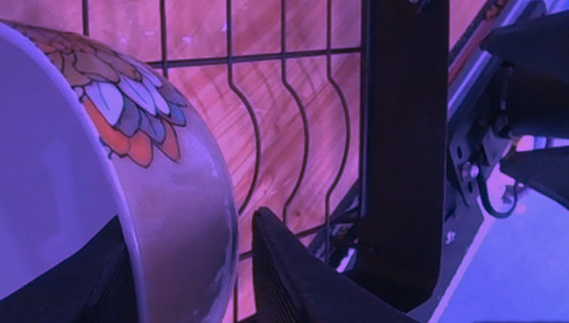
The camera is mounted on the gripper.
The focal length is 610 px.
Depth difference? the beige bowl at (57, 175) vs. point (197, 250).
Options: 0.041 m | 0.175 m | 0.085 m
0.041 m
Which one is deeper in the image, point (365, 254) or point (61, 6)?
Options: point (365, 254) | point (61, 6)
point (365, 254)
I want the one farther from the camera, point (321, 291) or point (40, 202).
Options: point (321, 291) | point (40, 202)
point (40, 202)
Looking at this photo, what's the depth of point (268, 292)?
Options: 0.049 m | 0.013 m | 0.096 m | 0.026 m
0.096 m
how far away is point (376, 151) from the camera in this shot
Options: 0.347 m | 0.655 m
0.347 m
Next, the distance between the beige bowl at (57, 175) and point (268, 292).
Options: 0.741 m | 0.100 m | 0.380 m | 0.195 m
0.100 m
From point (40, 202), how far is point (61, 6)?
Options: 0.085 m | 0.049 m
0.085 m
